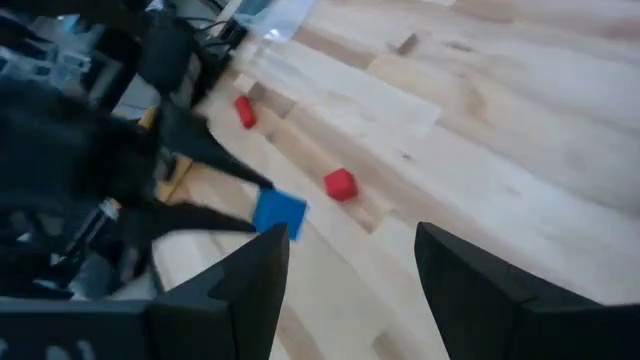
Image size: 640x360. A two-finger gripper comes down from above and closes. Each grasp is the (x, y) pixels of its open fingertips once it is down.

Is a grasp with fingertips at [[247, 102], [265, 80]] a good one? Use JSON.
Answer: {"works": true}

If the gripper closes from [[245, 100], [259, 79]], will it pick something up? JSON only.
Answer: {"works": true}

